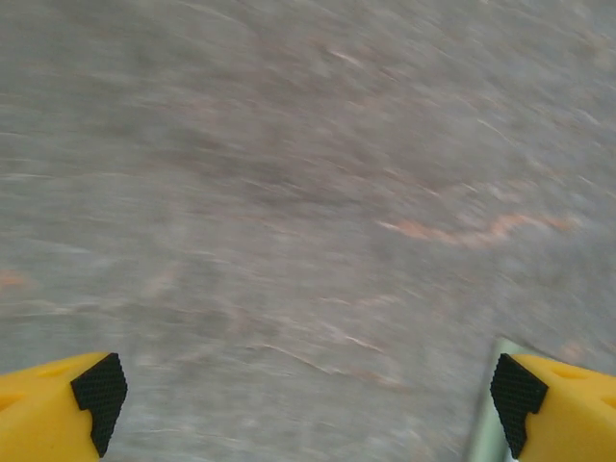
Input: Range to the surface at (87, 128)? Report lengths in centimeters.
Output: 21 centimeters
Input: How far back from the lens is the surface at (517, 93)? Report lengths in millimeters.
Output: 305 millimeters
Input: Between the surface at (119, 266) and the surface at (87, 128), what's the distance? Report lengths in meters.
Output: 0.08 meters
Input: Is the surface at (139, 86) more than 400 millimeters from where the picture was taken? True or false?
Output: false
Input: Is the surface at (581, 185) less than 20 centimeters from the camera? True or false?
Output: false
